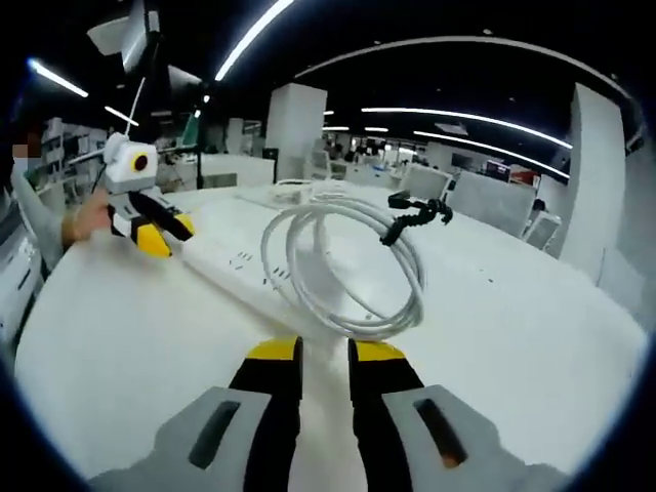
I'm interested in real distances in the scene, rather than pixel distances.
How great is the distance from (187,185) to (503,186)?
2.261 metres

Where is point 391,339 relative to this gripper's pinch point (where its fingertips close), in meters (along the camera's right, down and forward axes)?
(0.039, 0.017, 0.024)

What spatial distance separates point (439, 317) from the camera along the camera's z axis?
182mm

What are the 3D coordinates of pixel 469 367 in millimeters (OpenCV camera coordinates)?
(112, 95, 123)

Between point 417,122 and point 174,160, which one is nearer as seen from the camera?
point 174,160

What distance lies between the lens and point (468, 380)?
11.1cm

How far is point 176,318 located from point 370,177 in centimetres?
272.5

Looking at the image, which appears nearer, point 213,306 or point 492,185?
point 213,306

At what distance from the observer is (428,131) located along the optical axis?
394.2 cm

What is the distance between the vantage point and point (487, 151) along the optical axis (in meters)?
3.285

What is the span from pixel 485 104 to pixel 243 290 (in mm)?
4434

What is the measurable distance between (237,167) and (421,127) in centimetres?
410.9

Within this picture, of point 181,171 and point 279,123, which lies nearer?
point 181,171

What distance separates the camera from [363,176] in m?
2.700

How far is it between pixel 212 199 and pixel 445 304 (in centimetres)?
52.5

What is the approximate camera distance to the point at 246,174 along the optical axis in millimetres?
1980

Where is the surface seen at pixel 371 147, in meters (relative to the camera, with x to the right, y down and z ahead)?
(1.053, -2.326, 4.649)

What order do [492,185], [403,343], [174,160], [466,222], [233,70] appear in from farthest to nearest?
[233,70], [174,160], [492,185], [466,222], [403,343]

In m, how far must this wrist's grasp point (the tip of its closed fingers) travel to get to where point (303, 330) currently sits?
0.037

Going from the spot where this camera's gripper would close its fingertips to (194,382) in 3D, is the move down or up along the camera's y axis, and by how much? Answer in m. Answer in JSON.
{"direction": "down", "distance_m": 0.027}

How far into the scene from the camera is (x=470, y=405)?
9.1cm

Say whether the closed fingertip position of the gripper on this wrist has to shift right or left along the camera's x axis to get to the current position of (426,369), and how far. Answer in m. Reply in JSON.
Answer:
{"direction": "right", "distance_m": 0.061}

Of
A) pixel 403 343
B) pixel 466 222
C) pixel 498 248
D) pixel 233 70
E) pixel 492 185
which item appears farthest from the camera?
pixel 233 70

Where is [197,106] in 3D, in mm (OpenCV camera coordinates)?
(-998, -1082, 1193)

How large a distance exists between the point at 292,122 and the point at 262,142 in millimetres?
1136

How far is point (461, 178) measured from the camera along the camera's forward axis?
35.35 inches

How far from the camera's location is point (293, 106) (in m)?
3.984
